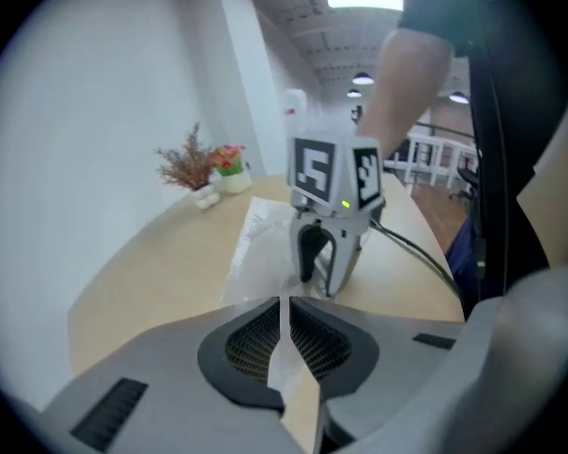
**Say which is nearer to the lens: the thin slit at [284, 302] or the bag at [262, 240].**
The thin slit

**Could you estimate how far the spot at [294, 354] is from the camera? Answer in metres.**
0.14 metres

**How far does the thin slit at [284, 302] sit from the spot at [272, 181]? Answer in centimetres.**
50 centimetres

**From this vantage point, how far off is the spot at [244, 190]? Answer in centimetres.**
57 centimetres

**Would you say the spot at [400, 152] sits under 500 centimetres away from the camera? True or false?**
True

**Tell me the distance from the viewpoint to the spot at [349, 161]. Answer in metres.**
0.10 metres

